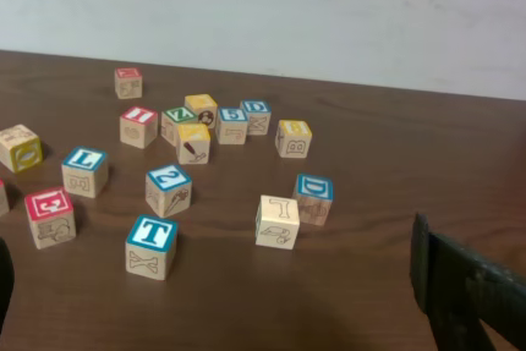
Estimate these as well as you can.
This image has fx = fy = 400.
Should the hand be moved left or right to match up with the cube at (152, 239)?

left

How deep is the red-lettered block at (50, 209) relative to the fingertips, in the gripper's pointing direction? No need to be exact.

roughly 0.17 metres

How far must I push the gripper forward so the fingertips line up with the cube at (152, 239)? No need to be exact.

roughly 0.15 metres

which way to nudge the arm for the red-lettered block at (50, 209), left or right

left

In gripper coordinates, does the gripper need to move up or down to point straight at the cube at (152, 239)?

down

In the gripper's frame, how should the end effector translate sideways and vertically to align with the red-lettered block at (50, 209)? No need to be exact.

0.12 metres left and 0.10 metres down

